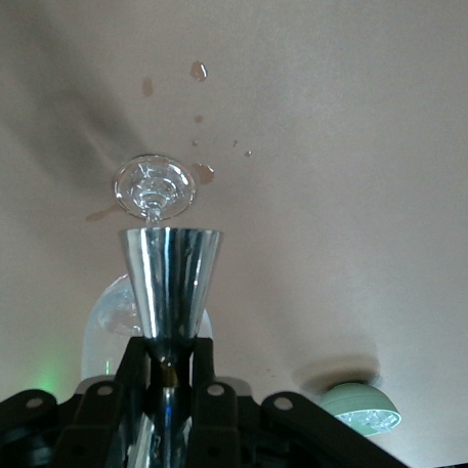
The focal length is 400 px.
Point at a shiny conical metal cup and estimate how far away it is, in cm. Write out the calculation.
Position in the image: (169, 260)
Endpoints: (171, 227), (171, 365)
Apparent span = 365 - 227 = 138 px
Physical span ≈ 4.9 cm
Distance from the camera = focal length * physical span / apparent span = 400 * 4.9 / 138 = 14.2 cm
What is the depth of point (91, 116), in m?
0.29
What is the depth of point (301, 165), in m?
0.33
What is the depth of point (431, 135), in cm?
31.0
